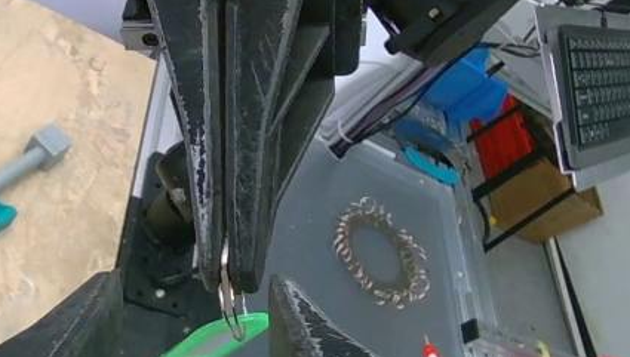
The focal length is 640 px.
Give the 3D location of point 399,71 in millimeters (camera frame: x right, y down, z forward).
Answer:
(112, -146, 895)

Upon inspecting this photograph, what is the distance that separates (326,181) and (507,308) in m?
1.851

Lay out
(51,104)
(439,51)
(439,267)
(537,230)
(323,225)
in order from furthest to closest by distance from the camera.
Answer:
(537,230), (439,267), (323,225), (51,104), (439,51)

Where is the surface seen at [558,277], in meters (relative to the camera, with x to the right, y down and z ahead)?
(1.027, 0.427, 2.887)

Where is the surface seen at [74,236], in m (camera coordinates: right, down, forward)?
(-0.248, 0.060, 0.629)

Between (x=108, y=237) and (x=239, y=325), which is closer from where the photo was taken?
(x=239, y=325)

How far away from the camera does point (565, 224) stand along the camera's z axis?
9.236 ft

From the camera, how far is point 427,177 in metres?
1.102

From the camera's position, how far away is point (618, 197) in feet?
9.247

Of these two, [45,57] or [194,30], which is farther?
[45,57]

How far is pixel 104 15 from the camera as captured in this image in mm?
815

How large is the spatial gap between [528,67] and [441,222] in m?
0.285

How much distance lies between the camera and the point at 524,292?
2694mm

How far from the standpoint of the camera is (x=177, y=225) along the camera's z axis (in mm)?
664

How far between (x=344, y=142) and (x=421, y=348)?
31.5cm

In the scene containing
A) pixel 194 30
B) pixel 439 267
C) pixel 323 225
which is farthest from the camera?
pixel 439 267

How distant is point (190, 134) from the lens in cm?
15.0

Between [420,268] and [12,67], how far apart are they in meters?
0.608

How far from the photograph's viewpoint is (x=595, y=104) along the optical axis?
717 mm

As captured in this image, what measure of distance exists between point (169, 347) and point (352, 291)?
0.926ft

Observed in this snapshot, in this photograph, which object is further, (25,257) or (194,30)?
(25,257)

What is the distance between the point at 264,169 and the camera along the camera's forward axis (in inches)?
6.11

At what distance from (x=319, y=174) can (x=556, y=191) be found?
155.9 cm
